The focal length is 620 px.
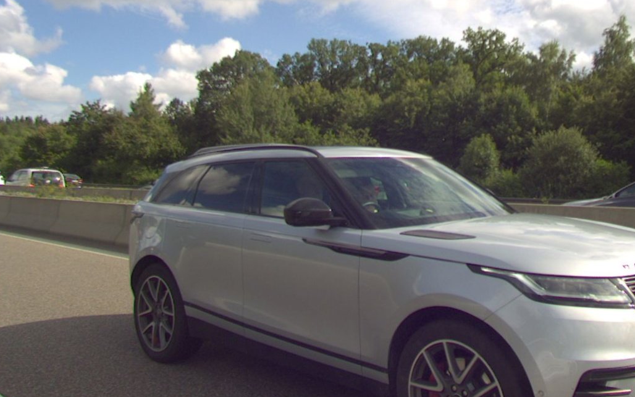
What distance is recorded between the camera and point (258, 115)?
6472 cm

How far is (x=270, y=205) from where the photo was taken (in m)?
5.30

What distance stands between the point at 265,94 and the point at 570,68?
97.6 feet

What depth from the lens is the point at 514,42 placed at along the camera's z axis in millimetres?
75901

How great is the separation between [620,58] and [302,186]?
56.0m

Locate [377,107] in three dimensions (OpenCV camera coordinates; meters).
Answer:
(6.46, -9.25, 63.99)

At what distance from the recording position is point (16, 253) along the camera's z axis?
492 inches

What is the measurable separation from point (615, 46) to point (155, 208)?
190 ft

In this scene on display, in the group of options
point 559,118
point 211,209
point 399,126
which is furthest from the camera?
point 399,126

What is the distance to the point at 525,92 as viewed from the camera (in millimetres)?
54429

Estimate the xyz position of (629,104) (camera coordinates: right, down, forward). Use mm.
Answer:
(23152, -6761, 42832)

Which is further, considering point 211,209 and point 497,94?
point 497,94

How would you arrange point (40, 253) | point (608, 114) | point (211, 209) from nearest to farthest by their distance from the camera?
point (211, 209) → point (40, 253) → point (608, 114)

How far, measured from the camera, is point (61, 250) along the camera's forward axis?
12619 mm

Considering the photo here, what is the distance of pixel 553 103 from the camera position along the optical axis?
6111 cm

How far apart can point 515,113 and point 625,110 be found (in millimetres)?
9470

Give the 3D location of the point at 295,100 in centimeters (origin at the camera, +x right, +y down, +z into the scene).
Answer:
(-247, -1157, 7483)

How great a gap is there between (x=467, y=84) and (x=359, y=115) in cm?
1175

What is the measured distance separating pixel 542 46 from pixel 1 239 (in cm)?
5105

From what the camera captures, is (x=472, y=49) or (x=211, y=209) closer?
(x=211, y=209)

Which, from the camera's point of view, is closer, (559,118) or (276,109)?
(559,118)

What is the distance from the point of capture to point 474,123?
5247 centimetres

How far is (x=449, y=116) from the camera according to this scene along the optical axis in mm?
55762
